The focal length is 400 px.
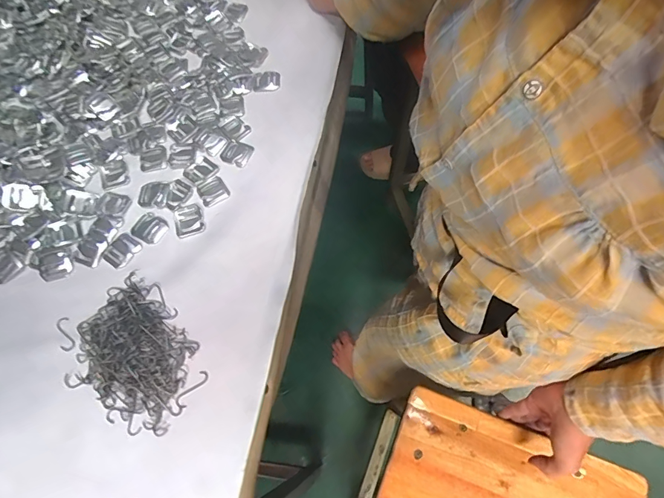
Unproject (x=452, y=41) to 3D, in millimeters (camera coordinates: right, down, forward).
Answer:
(75, -129, 242)

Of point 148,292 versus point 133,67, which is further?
point 133,67

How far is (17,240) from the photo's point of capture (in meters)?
0.460

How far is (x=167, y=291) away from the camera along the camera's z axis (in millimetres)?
422

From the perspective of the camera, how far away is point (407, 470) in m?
0.481

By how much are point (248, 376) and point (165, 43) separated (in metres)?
0.467

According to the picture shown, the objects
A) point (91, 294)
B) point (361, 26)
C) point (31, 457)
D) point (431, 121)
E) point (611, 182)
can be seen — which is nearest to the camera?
point (611, 182)

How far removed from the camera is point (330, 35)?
0.551m

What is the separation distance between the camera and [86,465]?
1.213ft

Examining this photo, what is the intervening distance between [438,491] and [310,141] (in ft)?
1.465

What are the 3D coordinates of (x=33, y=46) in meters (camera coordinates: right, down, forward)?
(-0.390, -0.267, 0.562)

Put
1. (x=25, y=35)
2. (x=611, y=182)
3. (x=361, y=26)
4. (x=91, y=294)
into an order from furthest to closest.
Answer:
(x=25, y=35)
(x=361, y=26)
(x=91, y=294)
(x=611, y=182)

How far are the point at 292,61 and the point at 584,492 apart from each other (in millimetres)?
653

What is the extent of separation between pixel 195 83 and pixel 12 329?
1.104ft

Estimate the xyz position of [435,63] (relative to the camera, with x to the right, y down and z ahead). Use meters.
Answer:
(0.071, -0.125, 0.264)

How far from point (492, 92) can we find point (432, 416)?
41.8 cm

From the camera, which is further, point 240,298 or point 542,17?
point 240,298

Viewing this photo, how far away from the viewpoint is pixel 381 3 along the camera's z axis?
44.9 cm

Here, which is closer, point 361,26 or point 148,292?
point 148,292

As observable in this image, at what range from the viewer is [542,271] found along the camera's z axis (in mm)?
210

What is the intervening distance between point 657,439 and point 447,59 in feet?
1.192

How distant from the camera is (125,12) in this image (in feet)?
1.913

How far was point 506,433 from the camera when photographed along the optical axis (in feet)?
1.601
